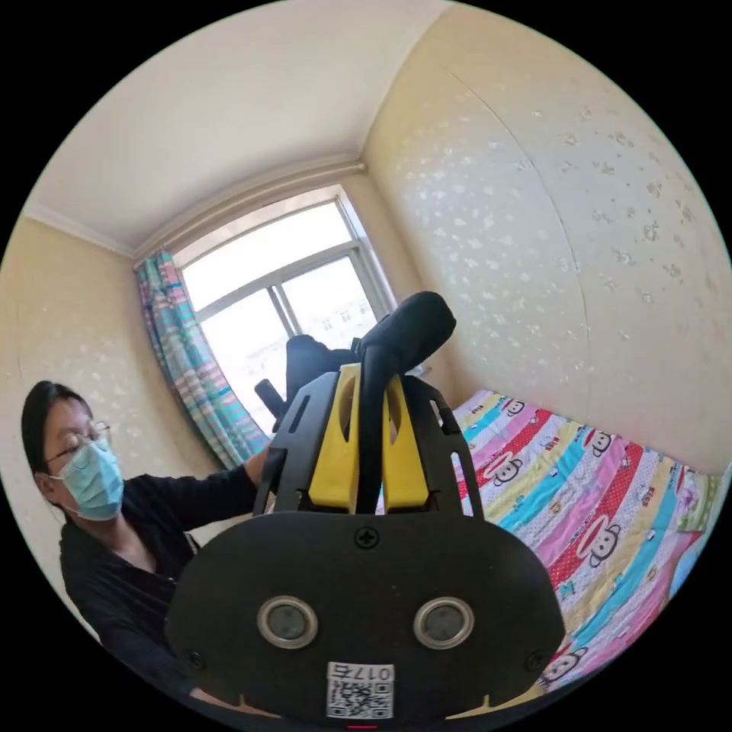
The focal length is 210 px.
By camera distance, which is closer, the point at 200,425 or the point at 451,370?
the point at 200,425

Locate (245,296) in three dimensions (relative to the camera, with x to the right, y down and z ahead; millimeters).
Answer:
(-1064, -677, 1648)

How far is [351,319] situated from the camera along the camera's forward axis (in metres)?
1.902

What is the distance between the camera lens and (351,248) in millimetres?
1832

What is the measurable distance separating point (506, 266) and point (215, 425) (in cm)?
230.3

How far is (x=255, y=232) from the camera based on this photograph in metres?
1.652

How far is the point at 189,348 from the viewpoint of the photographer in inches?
55.07

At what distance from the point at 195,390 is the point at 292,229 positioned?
169.1 cm

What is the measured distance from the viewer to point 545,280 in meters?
0.861

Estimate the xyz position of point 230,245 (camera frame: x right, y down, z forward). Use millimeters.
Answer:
(-1298, -1229, 1601)

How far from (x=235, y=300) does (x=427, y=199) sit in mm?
1781

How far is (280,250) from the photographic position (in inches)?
67.71

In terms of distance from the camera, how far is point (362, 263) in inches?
73.28

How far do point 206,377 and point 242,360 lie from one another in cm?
35.0

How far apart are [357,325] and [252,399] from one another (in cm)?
114.3

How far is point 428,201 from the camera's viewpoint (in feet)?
4.066

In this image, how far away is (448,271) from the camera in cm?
150.0

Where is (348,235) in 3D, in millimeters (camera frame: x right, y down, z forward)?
(-170, -1347, 1841)

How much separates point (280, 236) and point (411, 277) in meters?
1.308
